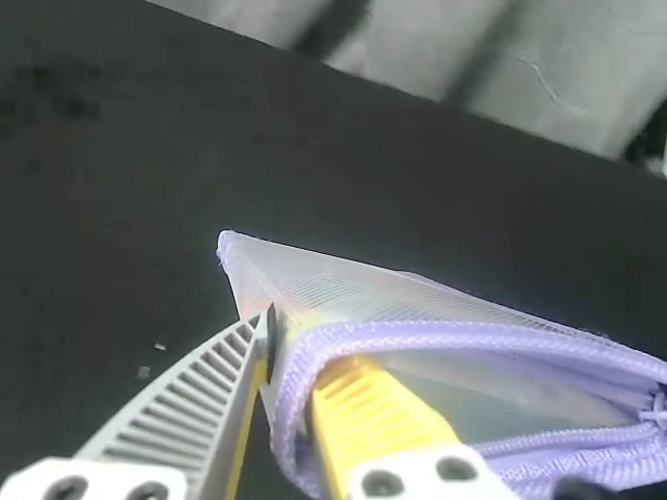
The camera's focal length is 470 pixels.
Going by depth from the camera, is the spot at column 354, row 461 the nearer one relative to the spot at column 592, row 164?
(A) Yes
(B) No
(A) Yes
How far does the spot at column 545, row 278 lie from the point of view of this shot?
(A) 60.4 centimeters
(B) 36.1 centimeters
(B) 36.1 centimeters
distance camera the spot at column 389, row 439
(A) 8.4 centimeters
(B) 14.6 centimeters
(A) 8.4 centimeters
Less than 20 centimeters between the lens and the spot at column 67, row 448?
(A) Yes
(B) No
(B) No
